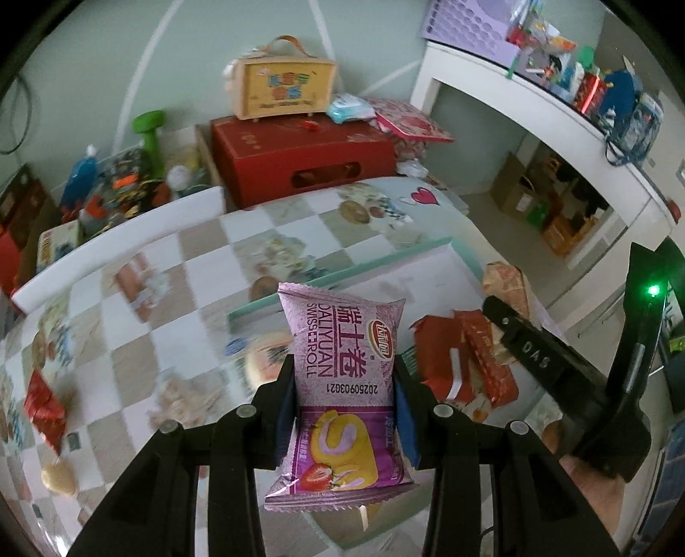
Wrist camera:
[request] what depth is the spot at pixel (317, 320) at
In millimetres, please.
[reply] 104 millimetres.
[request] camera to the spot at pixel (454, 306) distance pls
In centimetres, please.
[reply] 29.2 centimetres.
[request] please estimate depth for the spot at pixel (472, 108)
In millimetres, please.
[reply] 793 millimetres.
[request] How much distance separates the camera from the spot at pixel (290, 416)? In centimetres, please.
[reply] 8.8 centimetres.
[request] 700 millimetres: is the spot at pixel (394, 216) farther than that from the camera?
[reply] No.
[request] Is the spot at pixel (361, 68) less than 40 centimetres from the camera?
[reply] No.
